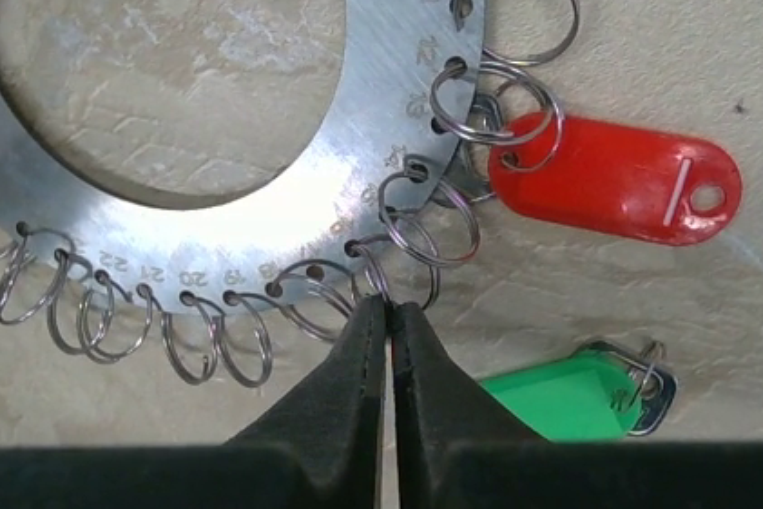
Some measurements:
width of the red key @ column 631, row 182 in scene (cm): 2
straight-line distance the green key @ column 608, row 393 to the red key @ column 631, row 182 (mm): 49
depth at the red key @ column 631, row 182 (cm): 14
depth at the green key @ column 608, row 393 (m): 0.16
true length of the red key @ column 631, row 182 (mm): 49
